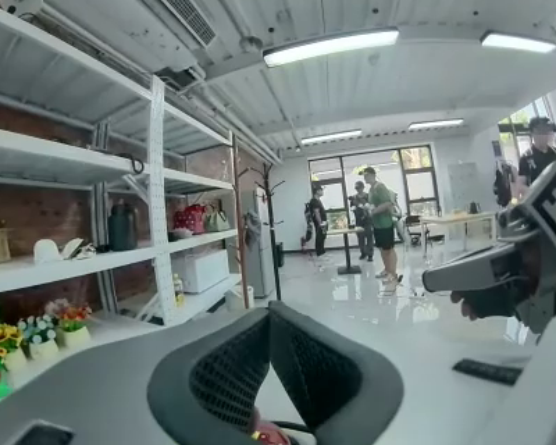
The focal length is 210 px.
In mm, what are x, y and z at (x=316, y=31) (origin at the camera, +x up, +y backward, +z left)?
(1875, -1591, -407)

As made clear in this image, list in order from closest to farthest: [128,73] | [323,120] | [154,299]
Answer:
[154,299] < [128,73] < [323,120]

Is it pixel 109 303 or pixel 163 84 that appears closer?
pixel 163 84

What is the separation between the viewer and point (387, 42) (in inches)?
51.72

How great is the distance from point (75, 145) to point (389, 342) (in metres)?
2.726

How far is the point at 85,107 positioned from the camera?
2.735 ft

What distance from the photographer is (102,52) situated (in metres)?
0.962

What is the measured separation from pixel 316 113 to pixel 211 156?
208.0 cm

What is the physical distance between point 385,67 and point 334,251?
427.4cm

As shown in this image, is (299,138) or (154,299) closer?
(154,299)

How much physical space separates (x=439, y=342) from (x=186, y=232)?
2.062 meters

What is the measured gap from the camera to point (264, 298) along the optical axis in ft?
9.098

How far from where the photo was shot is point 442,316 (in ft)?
5.447

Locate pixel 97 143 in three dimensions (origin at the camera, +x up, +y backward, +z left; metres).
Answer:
(0.522, -1.083, 1.223)

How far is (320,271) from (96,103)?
380.0 centimetres

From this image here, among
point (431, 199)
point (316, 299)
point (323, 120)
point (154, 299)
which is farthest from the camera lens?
point (431, 199)

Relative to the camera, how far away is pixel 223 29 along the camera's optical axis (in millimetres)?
1446

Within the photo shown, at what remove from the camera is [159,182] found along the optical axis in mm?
984

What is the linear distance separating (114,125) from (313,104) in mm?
2988

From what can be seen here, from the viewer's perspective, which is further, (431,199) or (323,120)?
(431,199)

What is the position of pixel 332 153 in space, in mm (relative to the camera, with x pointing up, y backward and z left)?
(1810, -5296, -1468)

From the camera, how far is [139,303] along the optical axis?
49.22 inches

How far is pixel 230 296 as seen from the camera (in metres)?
2.005
